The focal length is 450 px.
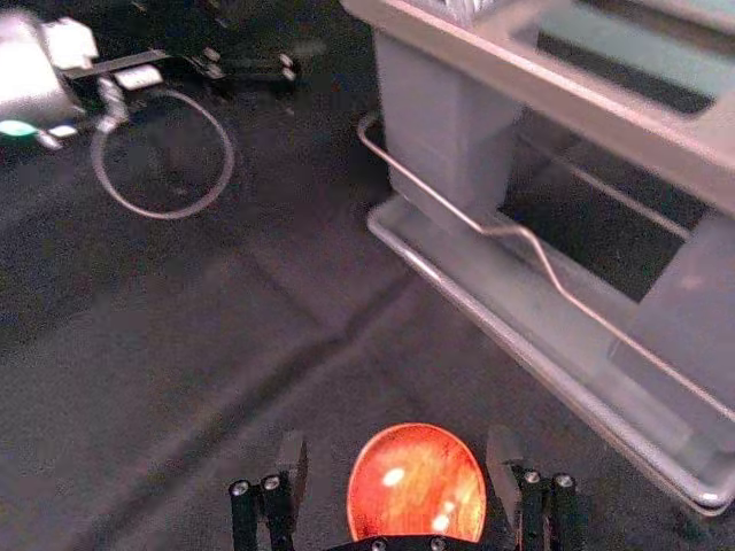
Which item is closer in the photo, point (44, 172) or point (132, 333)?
point (132, 333)

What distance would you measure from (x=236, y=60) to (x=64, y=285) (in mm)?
200

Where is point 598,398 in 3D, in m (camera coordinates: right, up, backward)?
(0.118, -0.062, -0.228)

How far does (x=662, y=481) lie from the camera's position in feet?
0.702

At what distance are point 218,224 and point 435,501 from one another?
23.9 centimetres

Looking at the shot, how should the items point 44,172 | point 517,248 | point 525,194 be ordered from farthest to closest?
point 44,172, point 525,194, point 517,248

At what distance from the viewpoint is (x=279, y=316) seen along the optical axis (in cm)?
29.0

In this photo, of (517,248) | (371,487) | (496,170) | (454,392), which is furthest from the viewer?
(517,248)

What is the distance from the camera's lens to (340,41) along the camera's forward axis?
444 mm

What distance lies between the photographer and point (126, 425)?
0.263 m

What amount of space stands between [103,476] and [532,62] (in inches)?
11.25

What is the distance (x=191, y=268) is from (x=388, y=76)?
0.191 metres

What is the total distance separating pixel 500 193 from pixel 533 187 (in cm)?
8.5

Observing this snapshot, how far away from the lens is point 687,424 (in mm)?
208

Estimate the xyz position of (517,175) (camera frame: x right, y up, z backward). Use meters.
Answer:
(0.109, 0.074, -0.328)

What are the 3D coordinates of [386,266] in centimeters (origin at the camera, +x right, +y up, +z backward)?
(1.3, 0.6, -29.7)

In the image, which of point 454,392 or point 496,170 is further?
point 454,392

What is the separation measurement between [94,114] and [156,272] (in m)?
0.108

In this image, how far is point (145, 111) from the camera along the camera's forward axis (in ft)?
1.371

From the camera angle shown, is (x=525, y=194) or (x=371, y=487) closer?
(x=371, y=487)

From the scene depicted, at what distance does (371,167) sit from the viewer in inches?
13.65

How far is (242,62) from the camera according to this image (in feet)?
0.871

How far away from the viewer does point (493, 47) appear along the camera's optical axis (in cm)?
14.3
